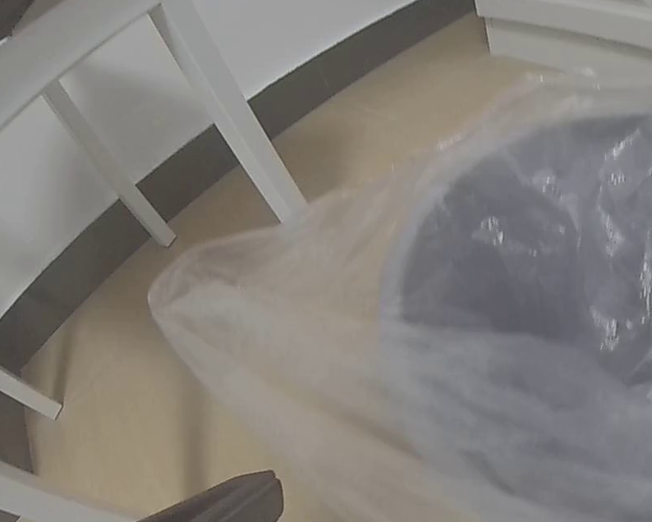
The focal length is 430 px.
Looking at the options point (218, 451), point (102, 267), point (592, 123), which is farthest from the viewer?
point (102, 267)

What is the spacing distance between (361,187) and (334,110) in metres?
0.27

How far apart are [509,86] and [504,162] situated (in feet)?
1.84

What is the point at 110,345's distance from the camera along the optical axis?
0.65m

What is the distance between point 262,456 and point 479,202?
35.0 centimetres

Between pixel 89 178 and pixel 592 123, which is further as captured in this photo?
pixel 89 178

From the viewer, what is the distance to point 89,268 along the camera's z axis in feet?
2.45

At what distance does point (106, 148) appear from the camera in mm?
625

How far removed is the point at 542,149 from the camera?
0.645ft

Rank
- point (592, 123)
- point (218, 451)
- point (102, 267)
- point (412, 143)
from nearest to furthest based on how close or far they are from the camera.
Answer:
point (592, 123)
point (218, 451)
point (412, 143)
point (102, 267)

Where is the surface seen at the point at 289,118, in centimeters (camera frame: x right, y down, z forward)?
(-7.8, -27.2, 82.8)

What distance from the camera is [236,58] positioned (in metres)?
0.73

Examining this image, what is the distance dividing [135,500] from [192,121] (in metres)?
0.58

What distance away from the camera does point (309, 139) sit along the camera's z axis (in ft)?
2.54

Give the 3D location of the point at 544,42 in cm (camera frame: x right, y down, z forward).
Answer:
(35.4, -39.0, 62.1)

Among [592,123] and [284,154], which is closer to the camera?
[592,123]

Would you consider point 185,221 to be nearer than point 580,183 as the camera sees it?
No

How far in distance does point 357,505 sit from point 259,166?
31.7 cm

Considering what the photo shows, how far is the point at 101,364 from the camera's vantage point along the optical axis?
63.5cm

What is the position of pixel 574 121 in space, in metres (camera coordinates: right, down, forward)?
(0.122, -0.074, 0.186)

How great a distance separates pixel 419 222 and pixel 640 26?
1.806 feet

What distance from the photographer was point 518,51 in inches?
27.09

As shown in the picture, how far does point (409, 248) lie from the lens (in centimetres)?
18.4
